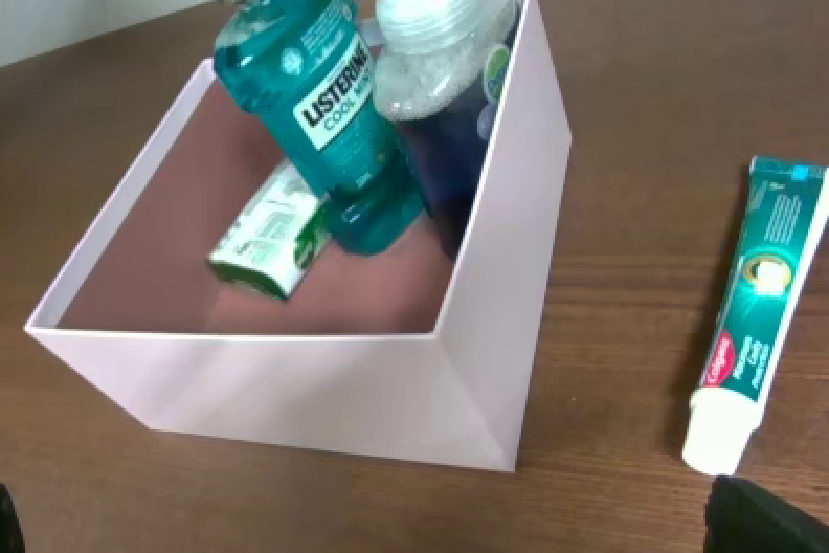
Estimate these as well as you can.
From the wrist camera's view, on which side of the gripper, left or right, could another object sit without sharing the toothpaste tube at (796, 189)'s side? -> left
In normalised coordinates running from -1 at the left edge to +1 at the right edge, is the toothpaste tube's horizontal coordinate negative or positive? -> positive
